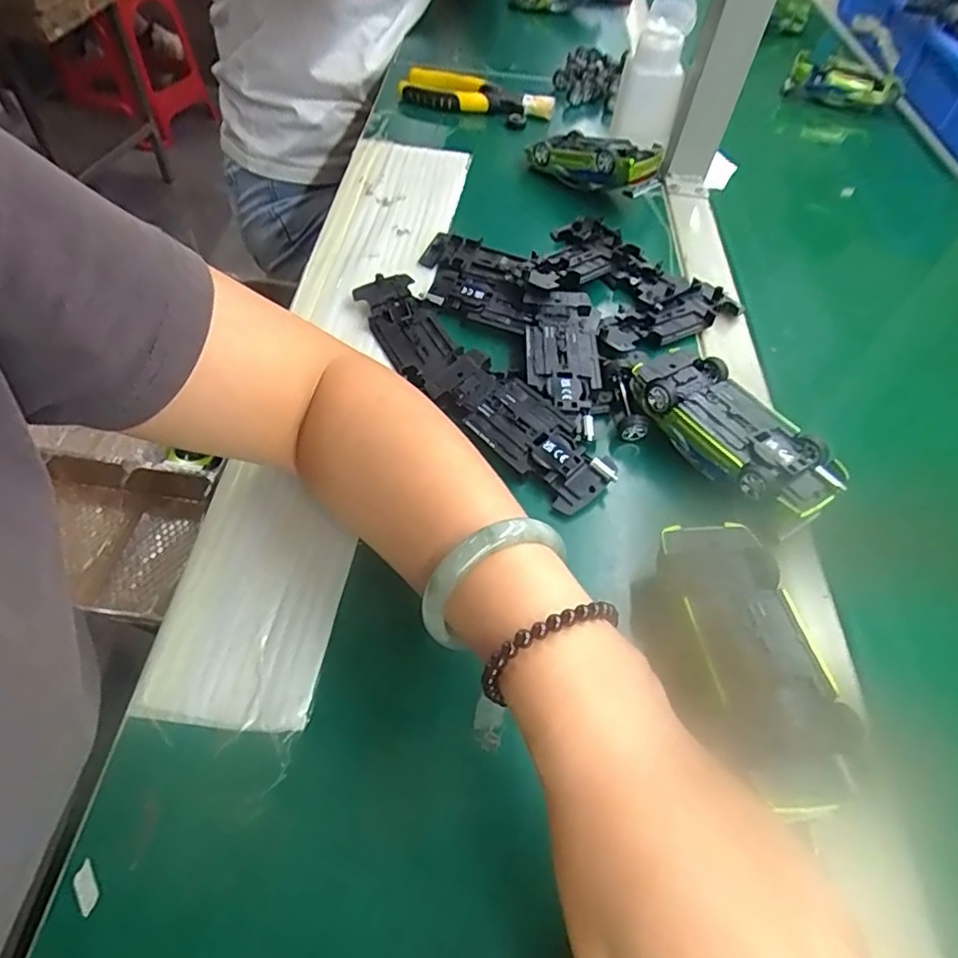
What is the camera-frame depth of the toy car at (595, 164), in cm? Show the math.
Edges: (525, 150), (657, 173)
Physical size across the line of sight ≈ 12.3 cm
Apparent size = √((657 − 525)² + (173 − 150)²) = 134 px
Focal length ≈ 600 px
Depth = focal length × physical size / apparent size = 600 × 12.3 / 134 = 55.1 cm
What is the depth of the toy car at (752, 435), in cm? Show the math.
Edges: (637, 360), (818, 512)
Physical size across the line of sight ≈ 14.1 cm
Apparent size = √((818 − 637)² + (512 − 360)²) = 236 px
Depth = focal length × physical size / apparent size = 600 × 14.1 / 236 = 35.8 cm
